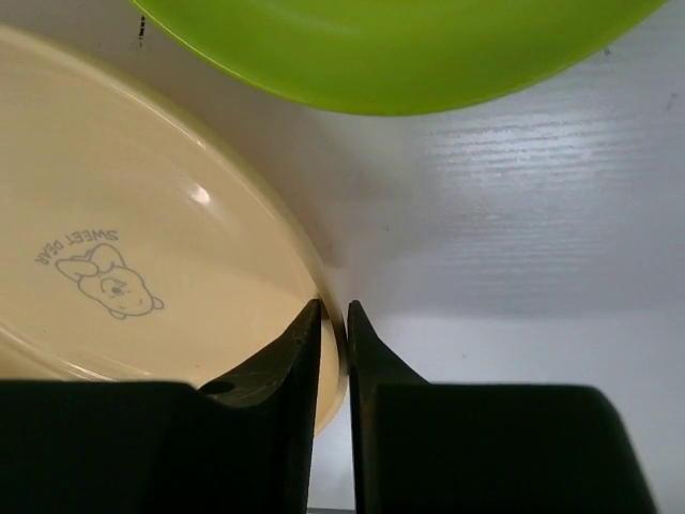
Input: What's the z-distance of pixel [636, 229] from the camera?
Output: approximately 13.9 centimeters
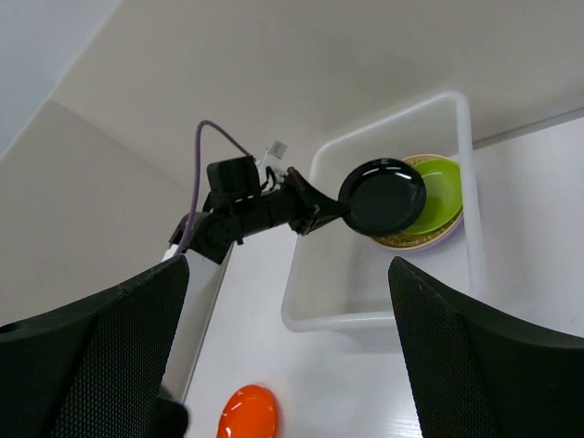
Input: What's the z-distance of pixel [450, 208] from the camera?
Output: approximately 58.2 centimeters
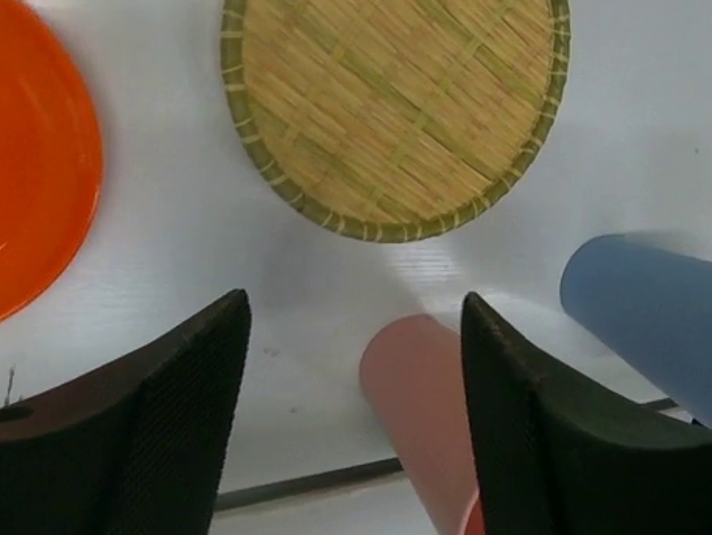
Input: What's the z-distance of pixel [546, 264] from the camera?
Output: approximately 37.7 centimeters
